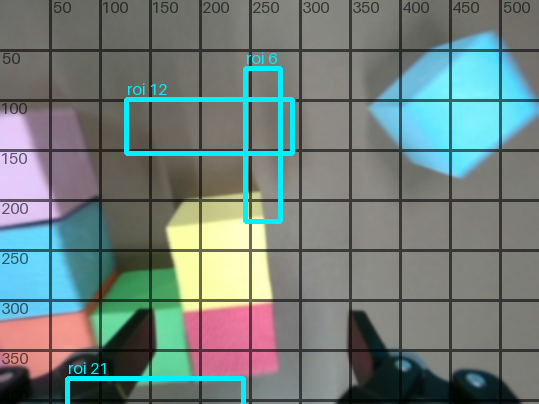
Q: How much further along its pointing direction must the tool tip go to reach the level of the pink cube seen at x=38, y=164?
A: About 2.7 cm
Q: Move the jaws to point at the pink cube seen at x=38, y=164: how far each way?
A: 12.3 cm left, 8.3 cm up
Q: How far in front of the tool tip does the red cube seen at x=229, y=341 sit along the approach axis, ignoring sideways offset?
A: About 5.0 cm
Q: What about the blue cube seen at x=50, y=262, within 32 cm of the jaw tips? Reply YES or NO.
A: YES
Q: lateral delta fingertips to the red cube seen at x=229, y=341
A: 1.8 cm left
